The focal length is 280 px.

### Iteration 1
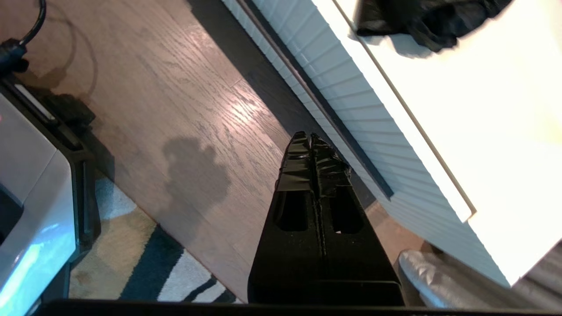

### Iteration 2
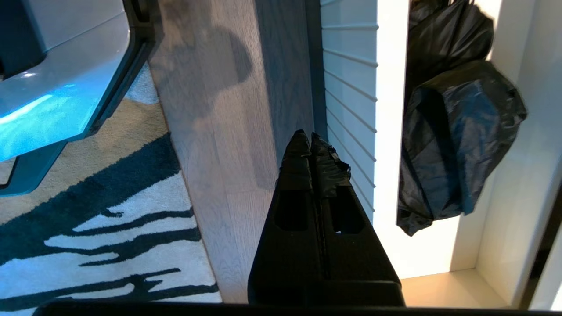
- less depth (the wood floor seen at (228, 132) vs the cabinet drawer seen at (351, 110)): cabinet drawer
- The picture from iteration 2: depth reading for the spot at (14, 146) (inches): 13.7
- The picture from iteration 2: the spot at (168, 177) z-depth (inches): 24.6
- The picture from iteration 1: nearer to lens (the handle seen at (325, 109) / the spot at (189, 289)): handle seen at (325, 109)
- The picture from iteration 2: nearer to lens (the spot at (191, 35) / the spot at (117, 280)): spot at (191, 35)
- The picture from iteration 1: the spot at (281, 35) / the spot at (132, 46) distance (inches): 16.2
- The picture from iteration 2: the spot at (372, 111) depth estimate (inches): 7.0
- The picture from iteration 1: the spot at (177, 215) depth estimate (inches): 27.3
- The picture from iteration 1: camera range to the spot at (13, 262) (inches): 16.5
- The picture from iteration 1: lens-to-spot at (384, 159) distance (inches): 16.8
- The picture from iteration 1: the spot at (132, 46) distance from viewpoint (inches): 25.0
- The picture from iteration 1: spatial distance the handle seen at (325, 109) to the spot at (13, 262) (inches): 20.8
